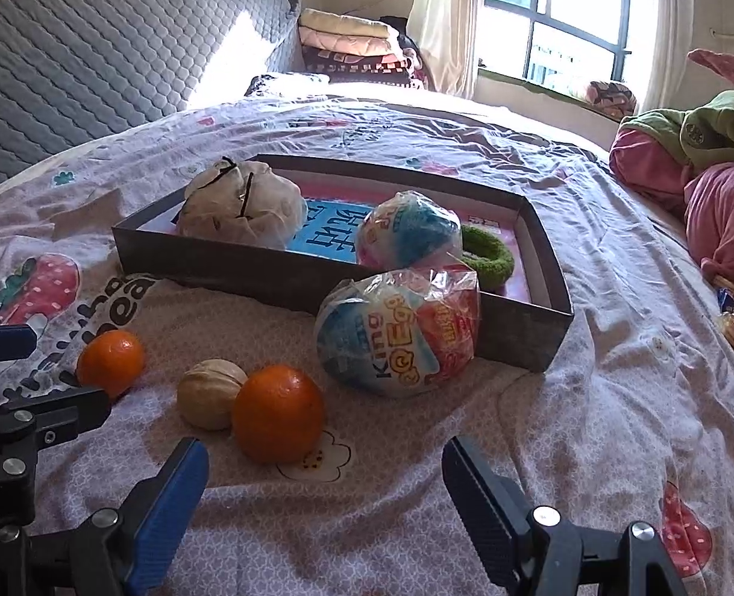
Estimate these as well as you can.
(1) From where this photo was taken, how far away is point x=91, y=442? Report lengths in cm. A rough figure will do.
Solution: It's about 12cm away.
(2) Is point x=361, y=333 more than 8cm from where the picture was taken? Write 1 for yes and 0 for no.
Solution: 1
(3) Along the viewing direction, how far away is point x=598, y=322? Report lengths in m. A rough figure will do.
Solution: Close to 0.24m.
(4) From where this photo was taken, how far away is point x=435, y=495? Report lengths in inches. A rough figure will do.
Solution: It's 5in away.
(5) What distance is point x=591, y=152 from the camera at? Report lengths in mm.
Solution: Maybe 798mm.
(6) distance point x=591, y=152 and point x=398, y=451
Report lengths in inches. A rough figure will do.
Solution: About 39in.
